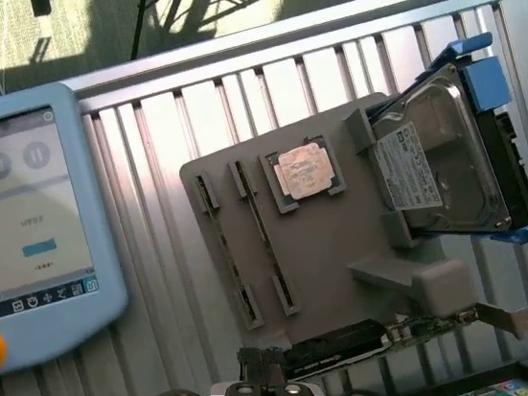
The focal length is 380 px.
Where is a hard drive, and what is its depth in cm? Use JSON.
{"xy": [445, 155], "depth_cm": 23.5}
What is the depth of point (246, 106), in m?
0.36
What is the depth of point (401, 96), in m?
0.27
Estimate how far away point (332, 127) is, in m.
0.35
